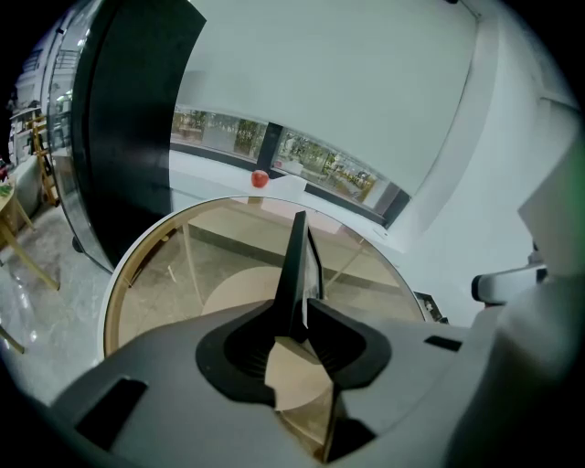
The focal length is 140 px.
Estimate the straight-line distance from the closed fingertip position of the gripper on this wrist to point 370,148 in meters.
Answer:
0.749

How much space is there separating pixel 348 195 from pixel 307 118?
0.593 meters

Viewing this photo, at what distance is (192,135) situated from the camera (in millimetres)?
734

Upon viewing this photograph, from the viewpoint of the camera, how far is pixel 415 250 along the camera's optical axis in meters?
0.675

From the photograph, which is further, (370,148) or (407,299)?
(370,148)

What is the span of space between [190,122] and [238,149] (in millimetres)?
447

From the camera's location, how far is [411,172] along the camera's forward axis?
0.598m

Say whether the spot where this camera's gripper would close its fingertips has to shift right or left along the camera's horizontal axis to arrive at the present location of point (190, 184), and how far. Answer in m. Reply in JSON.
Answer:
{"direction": "left", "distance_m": 0.454}

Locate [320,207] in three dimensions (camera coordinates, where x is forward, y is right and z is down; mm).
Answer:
(697, 142, -134)

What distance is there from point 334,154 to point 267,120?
18.30 inches

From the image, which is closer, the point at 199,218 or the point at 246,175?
the point at 199,218

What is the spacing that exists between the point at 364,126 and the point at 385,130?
0.373 feet

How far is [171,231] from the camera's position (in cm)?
20.5

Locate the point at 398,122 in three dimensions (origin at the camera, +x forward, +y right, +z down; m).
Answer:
(0.466, 0.521, -0.546)

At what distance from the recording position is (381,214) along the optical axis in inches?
36.36

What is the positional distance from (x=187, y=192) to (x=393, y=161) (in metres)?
1.023

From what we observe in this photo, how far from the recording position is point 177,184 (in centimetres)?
50.3

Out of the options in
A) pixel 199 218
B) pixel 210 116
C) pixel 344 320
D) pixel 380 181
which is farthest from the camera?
pixel 380 181

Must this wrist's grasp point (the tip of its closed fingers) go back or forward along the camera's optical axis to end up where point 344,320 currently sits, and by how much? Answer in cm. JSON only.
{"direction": "back", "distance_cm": 4.4}

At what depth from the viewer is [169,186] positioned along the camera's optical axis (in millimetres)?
509

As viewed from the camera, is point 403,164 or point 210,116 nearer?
point 403,164

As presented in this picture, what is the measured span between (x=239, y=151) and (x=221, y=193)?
1.477ft

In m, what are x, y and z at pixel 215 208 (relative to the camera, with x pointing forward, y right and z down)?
(0.300, -0.183, -0.060)

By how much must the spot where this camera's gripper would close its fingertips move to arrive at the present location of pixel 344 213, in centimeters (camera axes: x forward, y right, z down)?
(66.6, 29.3, -17.4)

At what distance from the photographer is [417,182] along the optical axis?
0.626 m

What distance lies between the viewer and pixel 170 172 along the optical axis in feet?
1.547

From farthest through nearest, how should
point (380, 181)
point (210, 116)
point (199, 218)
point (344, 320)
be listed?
point (380, 181) → point (210, 116) → point (199, 218) → point (344, 320)
